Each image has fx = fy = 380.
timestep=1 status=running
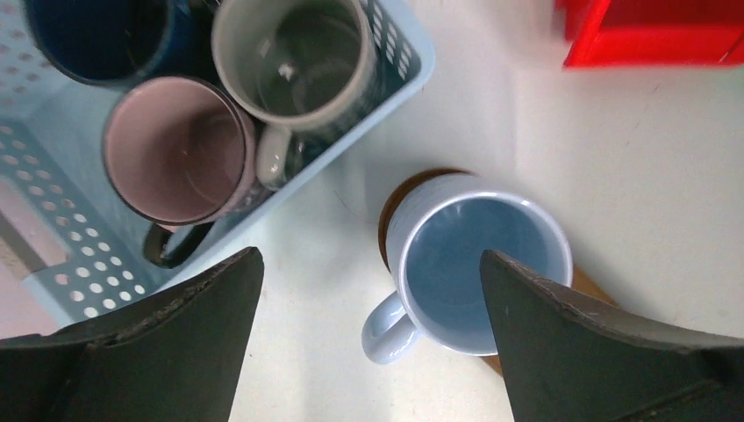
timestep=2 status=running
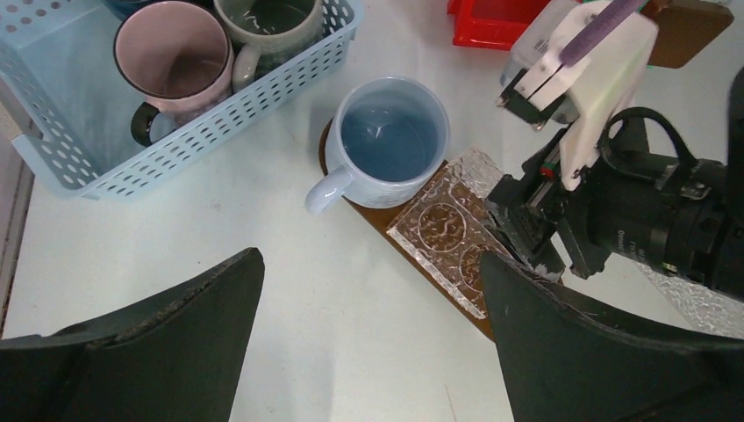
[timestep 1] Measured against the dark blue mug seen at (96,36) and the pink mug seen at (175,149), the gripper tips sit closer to the pink mug.
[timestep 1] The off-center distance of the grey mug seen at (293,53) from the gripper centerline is 6.1 centimeters to the left.
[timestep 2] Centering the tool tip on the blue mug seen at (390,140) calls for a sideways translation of 1.8 centimeters to the right.
